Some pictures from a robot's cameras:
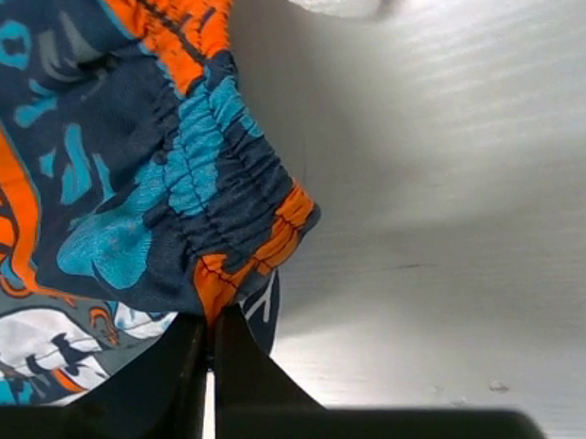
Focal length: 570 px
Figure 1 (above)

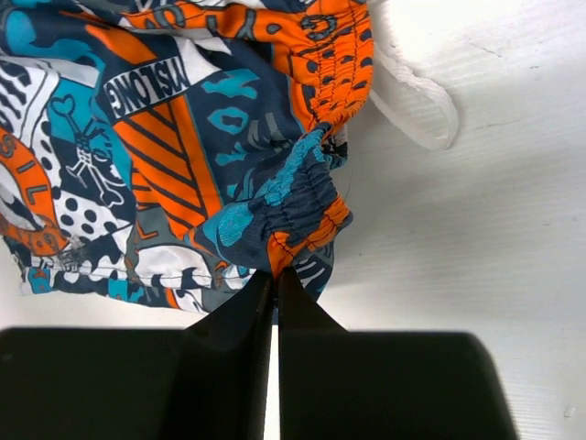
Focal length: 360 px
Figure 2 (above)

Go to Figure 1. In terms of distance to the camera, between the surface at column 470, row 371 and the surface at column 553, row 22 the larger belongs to the surface at column 470, row 371.
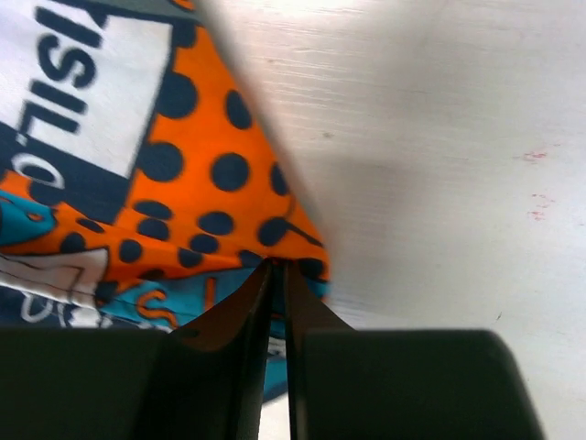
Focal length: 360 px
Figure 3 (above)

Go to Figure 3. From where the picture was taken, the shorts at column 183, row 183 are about 12 centimeters away.
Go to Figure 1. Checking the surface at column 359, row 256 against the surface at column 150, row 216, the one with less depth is the surface at column 150, row 216.
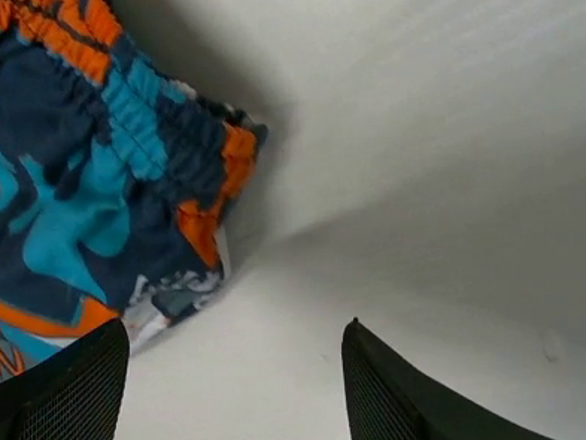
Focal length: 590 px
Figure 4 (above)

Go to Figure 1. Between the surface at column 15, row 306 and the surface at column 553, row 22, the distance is 24 centimeters.
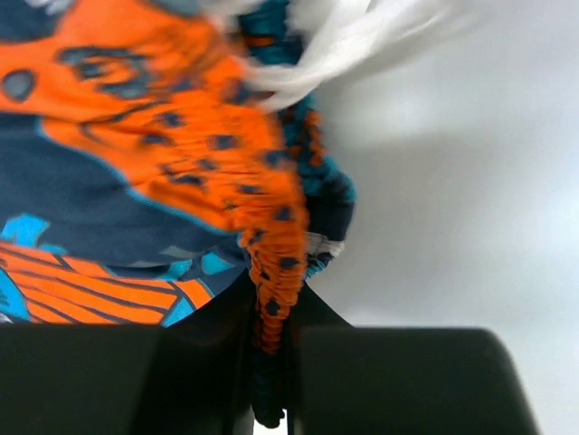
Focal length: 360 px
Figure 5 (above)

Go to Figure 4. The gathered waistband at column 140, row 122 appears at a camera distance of 14 centimeters.
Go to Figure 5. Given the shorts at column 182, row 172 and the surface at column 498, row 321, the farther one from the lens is the surface at column 498, row 321.
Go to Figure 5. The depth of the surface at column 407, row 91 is 10 centimeters.
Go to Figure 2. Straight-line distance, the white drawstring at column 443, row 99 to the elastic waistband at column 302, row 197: 9 centimeters.
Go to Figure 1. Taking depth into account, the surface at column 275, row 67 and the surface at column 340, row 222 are 5 centimeters apart.
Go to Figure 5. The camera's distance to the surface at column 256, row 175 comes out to 10 centimeters.
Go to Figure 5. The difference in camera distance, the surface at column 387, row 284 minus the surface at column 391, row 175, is 3 centimeters.
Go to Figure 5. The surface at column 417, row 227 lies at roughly 12 centimeters from the camera.
